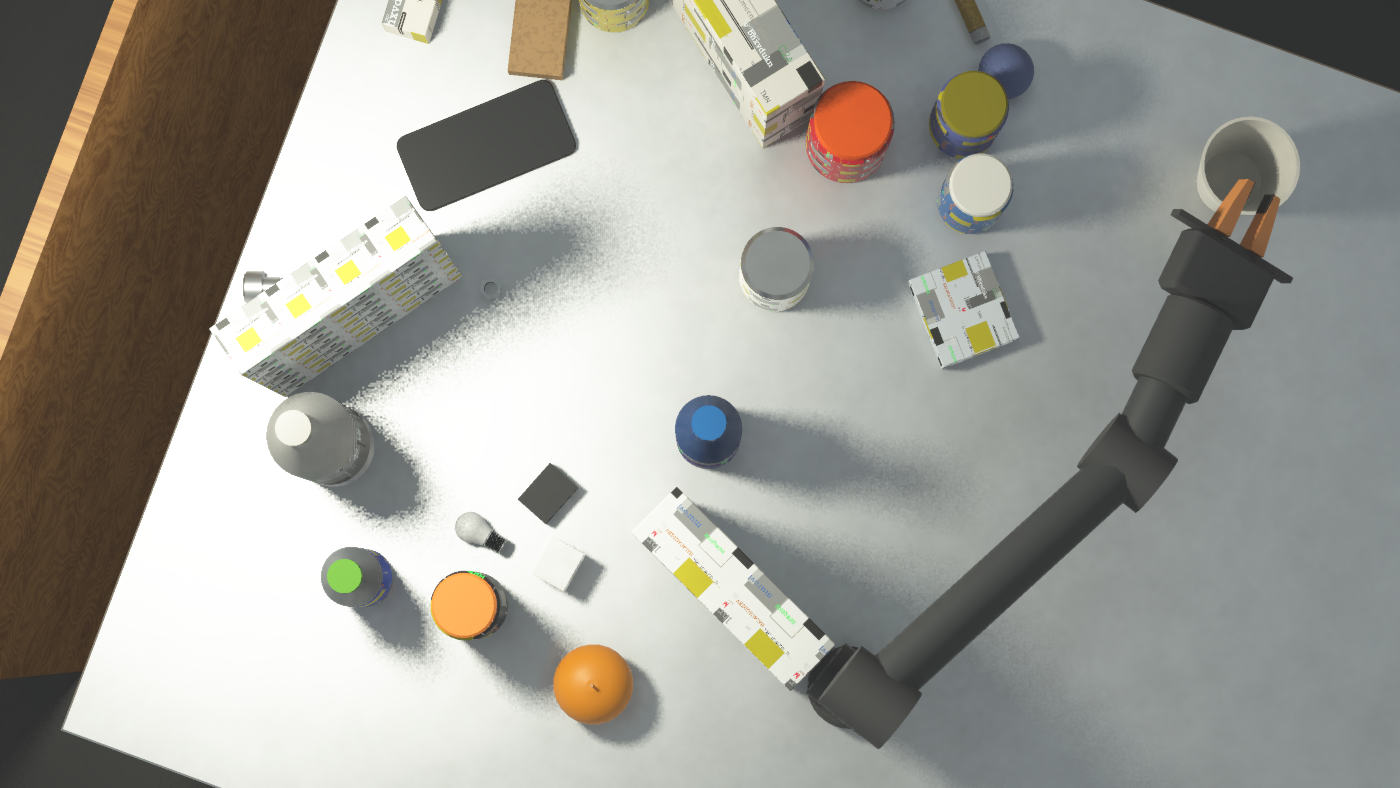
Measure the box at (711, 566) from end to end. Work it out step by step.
Physical span ≈ 18.8 cm
Edges: (654, 509), (812, 667)
Apparent span = √((812 - 654)² + (667 - 509)²) = 223 px
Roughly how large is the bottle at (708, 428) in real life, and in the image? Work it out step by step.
Physical span ≈ 6.7 cm
Edges: (708, 395), (708, 468)
Apparent span = 468 - 395 = 73 px
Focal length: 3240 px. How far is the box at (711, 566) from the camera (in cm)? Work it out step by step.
Depth = focal length × physical span / apparent span = 3240 × 18.8 / 223 = 273.1 cm
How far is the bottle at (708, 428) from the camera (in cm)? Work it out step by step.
Depth = focal length × physical span / apparent span = 3240 × 6.7 / 73 = 297.4 cm
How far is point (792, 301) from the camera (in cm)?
295.5
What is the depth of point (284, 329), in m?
2.73
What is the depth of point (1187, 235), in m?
2.71
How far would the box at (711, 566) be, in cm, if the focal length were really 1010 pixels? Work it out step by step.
Depth = focal length × physical span / apparent span = 1010 × 18.8 / 223 = 85.1 cm
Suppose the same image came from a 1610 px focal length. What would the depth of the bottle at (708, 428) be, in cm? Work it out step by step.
Depth = focal length × physical span / apparent span = 1610 × 6.7 / 73 = 147.8 cm
